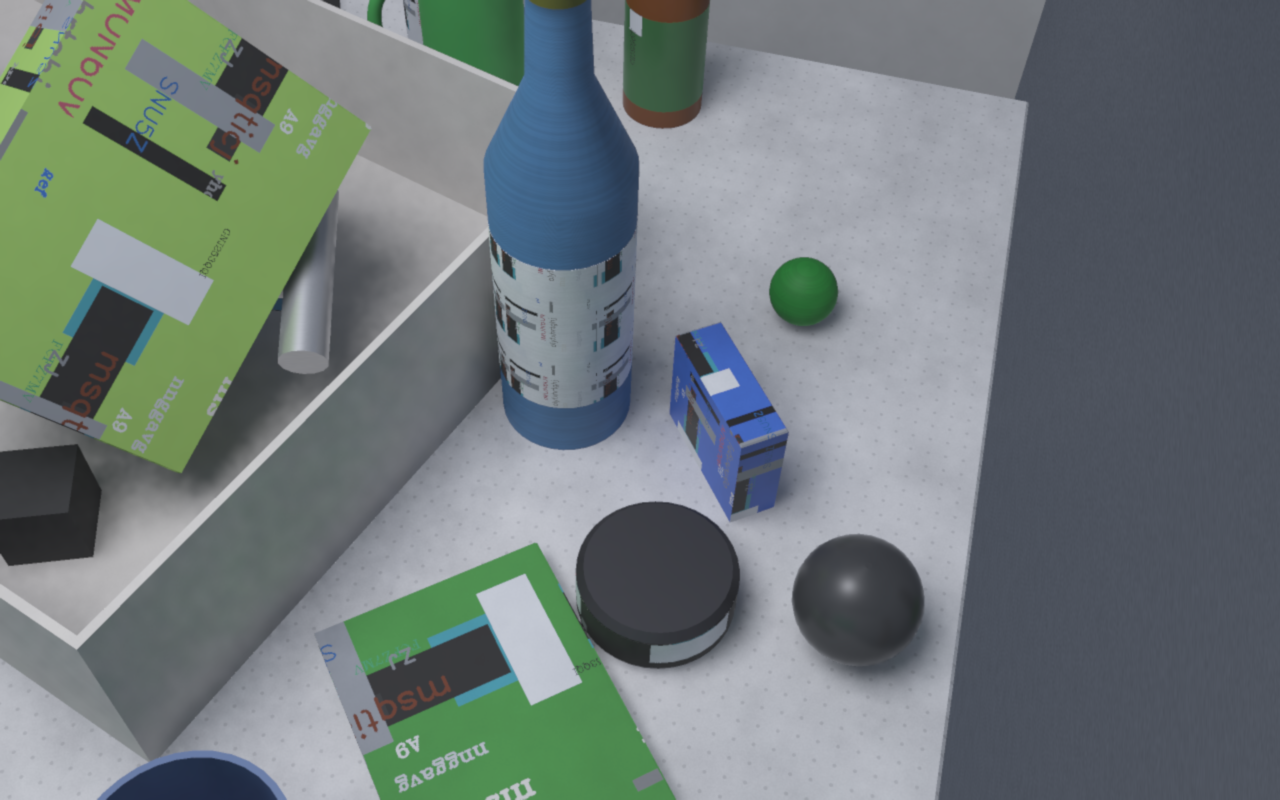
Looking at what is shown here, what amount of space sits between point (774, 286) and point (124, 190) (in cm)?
37.5

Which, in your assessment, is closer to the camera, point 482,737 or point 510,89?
point 482,737

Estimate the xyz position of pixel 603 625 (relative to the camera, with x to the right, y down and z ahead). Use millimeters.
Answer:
(-18, 113, 658)

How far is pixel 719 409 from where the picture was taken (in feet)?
2.270

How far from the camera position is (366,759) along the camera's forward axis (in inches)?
24.69

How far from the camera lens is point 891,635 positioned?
0.639 meters

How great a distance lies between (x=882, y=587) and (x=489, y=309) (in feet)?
0.876

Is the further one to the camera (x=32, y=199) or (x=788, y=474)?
(x=788, y=474)

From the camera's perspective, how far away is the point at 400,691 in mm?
649

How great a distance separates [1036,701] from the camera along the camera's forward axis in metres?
1.439

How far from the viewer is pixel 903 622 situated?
64.0 cm

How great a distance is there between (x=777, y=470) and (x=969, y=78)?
2.106 ft

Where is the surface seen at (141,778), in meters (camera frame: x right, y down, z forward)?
(-0.205, 0.155, 0.538)

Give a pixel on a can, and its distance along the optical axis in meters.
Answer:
[656,584], 0.668 meters

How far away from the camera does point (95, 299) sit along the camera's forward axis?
64.2 cm

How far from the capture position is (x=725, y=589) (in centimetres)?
66.7

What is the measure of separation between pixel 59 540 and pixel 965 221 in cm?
59.5
